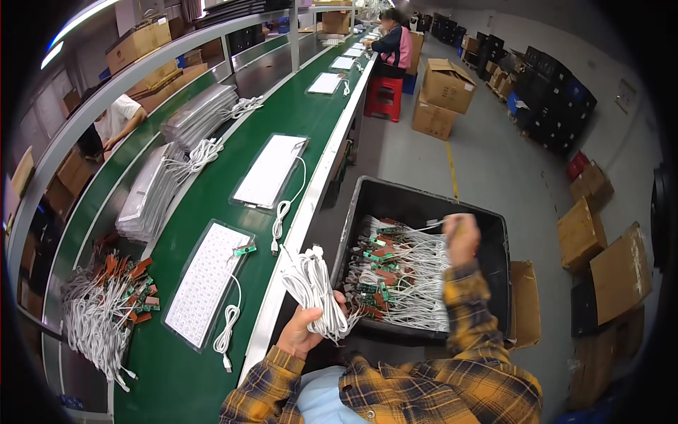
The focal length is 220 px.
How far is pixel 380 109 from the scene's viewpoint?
213.1 centimetres

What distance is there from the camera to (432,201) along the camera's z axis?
838 mm

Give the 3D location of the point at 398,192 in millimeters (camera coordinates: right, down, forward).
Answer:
(236, -98, 821)

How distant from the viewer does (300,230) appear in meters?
0.53

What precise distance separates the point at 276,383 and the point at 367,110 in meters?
2.40

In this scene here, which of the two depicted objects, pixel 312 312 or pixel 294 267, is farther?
pixel 294 267

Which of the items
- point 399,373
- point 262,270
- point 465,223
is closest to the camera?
point 399,373

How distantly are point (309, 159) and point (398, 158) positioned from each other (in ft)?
4.61

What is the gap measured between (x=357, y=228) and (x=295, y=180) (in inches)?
11.10

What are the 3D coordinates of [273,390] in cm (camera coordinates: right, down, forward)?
(-10.5, 28.2, 26.2)

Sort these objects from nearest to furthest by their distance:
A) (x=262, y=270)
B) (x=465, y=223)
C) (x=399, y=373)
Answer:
1. (x=399, y=373)
2. (x=465, y=223)
3. (x=262, y=270)

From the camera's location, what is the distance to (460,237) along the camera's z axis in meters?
0.36

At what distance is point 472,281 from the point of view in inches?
13.54

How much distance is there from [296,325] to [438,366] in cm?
23.8

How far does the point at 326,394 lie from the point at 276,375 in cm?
8.9

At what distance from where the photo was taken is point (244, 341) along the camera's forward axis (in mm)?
386

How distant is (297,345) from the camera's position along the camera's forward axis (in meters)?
0.31

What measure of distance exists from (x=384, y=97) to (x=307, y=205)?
78.57 inches

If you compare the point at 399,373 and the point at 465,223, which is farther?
the point at 465,223

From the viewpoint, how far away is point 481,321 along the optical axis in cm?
31.4

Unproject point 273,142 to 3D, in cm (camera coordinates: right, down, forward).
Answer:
(-22.5, -26.5, 71.3)

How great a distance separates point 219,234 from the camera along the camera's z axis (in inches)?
20.12
